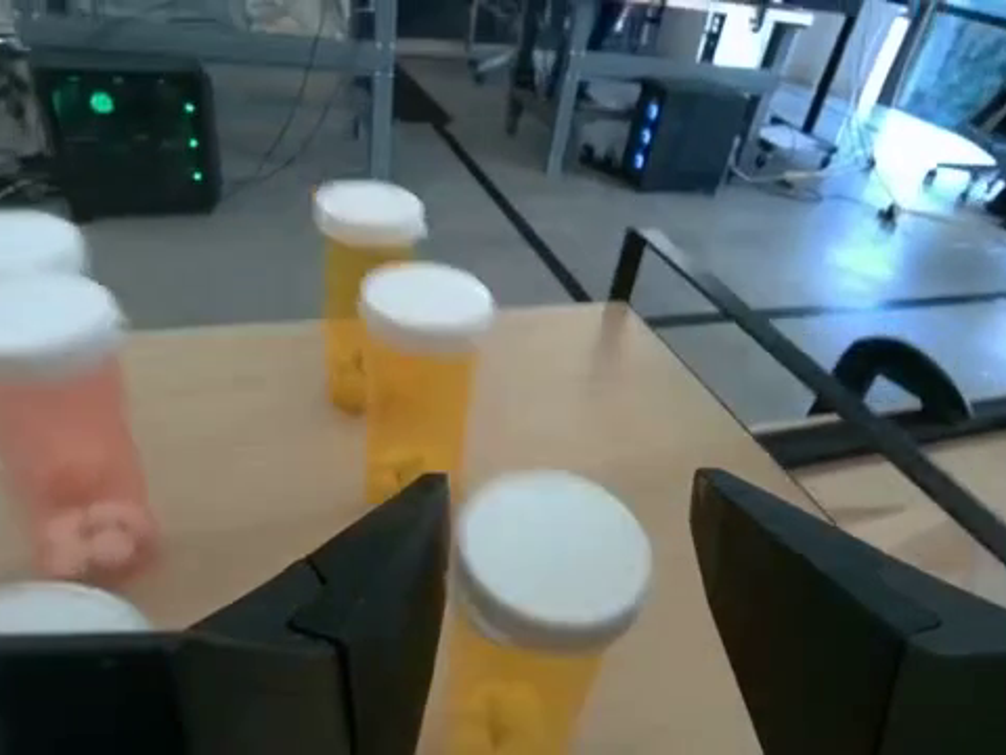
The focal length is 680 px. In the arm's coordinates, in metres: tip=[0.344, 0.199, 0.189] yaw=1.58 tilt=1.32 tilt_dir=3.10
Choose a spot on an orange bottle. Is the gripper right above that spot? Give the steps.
Orange bottle: at (548, 565)
Spot straight below the gripper: (507, 683)
Offset right in the image ≈ -0.006 m, ignoring height (the point only appears right of the landing spot because of the viewpoint)
Offset up in the image ≈ -0.021 m, ignoring height (the point only appears above the landing spot because of the viewpoint)
Image right, in the arm's axes = (cos(yaw), sin(yaw)) = (cos(1.58), sin(1.58)) = (-0.009, 1.000)
Image up, in the arm's axes = (-sin(yaw), cos(yaw)) = (-1.000, -0.009)
Move = offset right × image right + offset up × image up = -0.006 × (-0.009, 1.000) + (-0.021) × (-1.000, -0.009) = (0.021, -0.006) m
New position = tip + move = (0.344, 0.199) + (0.021, -0.006) = (0.365, 0.193) m
Distance to move = √(0.021² + (-0.006)²) = 0.022 m
Lined up (within 0.02 m)? 0.022 ≥ 0.02, so no
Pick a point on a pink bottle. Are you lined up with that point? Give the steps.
Pink bottle: at (42, 422)
Spot straight below the gripper: (507, 683)
Offset right in the image ≈ -0.090 m
Offset up in the image ≈ 0.011 m
Image right, in the arm's axes = (cos(yaw), sin(yaw)) = (cos(1.58), sin(1.58)) = (-0.009, 1.000)
Image up, in the arm's axes = (-sin(yaw), cos(yaw)) = (-1.000, -0.009)
Move = offset right × image right + offset up × image up = -0.090 × (-0.009, 1.000) + 0.011 × (-1.000, -0.009) = (-0.010, -0.090) m
New position = tip + move = (0.344, 0.199) + (-0.010, -0.090) = (0.334, 0.109) m
Distance to move = √((-0.010)² + (-0.090)²) = 0.091 m
Lined up (within 0.02 m)? 0.091 ≥ 0.02, so no
